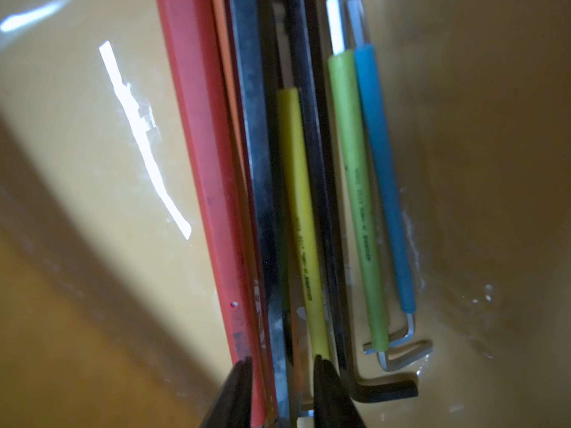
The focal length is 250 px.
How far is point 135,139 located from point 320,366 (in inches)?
3.67

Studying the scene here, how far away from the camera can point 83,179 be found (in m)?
0.09

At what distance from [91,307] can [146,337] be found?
0.03 meters

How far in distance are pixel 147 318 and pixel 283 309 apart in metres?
0.06

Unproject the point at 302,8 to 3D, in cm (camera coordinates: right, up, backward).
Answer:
(0.5, 5.7, -7.7)

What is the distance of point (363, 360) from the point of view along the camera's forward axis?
13.5cm

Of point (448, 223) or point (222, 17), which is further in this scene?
point (448, 223)

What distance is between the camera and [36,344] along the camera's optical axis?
0.09 m

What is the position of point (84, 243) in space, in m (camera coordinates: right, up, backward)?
(-0.078, -0.011, -0.096)

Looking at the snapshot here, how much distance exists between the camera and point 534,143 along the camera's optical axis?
10.2 centimetres

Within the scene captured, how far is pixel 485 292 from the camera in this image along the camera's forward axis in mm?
132

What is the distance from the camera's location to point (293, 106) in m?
0.09

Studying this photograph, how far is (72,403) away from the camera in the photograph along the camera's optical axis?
9.3 cm

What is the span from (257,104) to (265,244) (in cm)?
4.4

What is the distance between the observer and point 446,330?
141mm

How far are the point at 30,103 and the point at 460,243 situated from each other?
16.9cm

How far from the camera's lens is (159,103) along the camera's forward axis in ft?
0.26

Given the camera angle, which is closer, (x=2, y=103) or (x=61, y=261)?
(x=2, y=103)

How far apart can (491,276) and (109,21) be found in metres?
0.18

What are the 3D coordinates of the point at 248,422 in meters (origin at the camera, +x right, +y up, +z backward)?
(-0.012, -0.065, -0.083)
